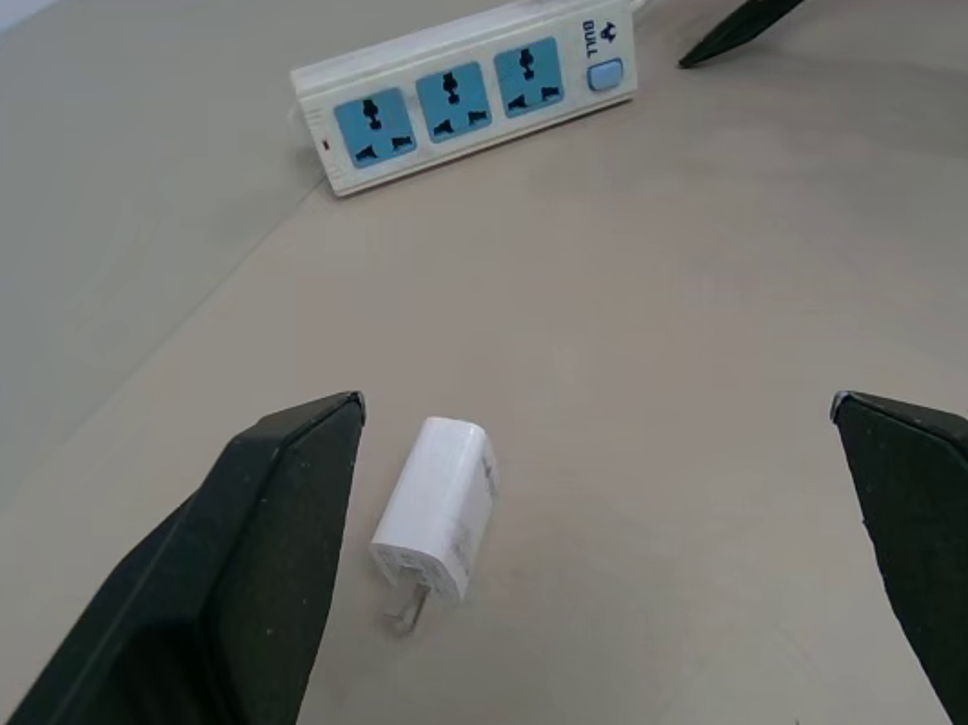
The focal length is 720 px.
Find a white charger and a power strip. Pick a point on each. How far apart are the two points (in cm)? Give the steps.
White charger: pixel (425, 544), depth ≈ 20.0 cm
Power strip: pixel (413, 102), depth ≈ 33.9 cm
Difference across the image ≈ 17.6 cm
Depth difference = 33.9 − 20.0 = 13.9 cm
Total distance = √(difference across the image² + depth difference²) = √(17.6² + 13.9²) = 22.4 cm
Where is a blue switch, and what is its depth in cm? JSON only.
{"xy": [607, 75], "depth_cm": 36.4}
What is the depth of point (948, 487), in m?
0.075
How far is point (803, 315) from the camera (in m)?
0.274
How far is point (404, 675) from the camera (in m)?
0.209
